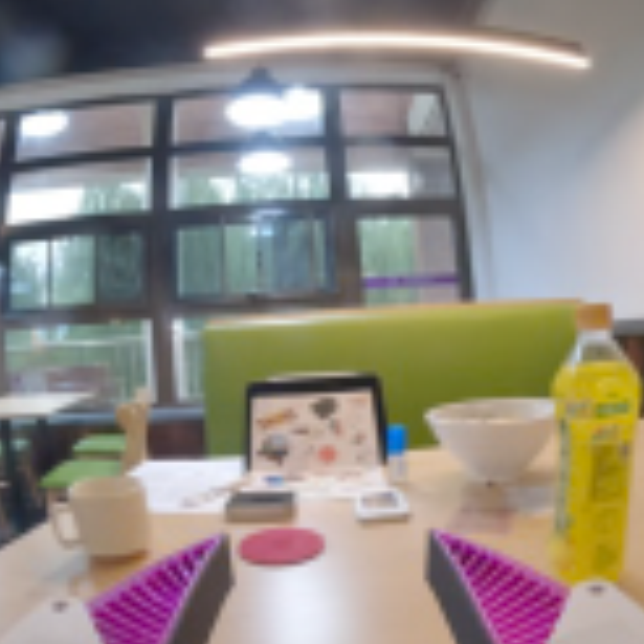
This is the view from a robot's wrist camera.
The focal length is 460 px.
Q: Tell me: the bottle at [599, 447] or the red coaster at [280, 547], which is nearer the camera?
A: bottle
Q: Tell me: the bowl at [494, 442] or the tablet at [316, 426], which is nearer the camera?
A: bowl
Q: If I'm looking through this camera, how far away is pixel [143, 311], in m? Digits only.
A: 2.703
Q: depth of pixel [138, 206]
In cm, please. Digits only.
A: 270.1
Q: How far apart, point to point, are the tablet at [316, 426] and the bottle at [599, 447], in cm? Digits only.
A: 56.2
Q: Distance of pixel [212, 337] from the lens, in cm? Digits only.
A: 130.3
